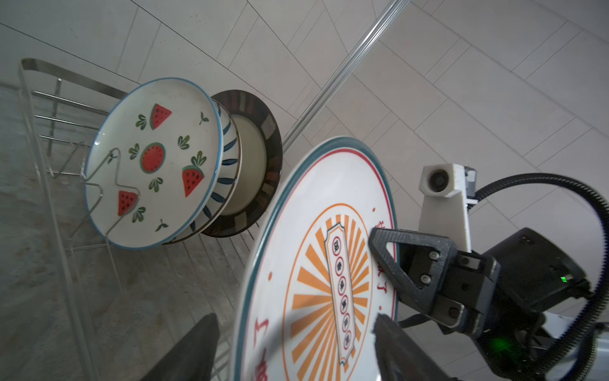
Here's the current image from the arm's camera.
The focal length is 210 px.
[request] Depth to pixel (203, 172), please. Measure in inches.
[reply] approx. 9.9 in
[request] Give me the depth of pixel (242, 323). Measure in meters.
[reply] approx. 0.067 m
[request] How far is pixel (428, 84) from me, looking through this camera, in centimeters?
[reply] approx. 65.3 cm
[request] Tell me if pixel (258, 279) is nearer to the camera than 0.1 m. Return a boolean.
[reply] true
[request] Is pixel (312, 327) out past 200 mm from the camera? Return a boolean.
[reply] false
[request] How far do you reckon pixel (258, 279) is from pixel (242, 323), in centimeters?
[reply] approx. 1.3 cm
